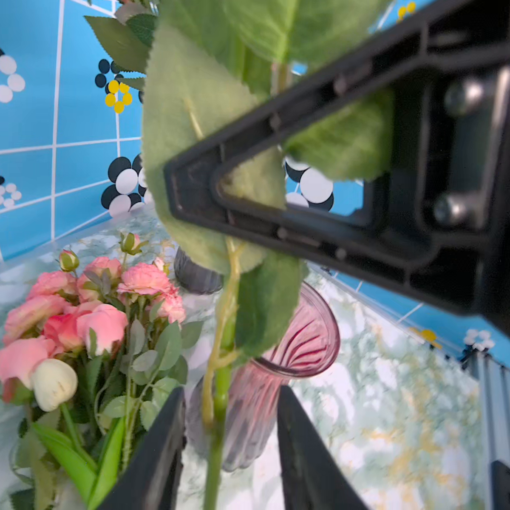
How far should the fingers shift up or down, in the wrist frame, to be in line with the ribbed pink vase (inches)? 9.0 inches down
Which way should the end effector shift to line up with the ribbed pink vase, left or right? Right
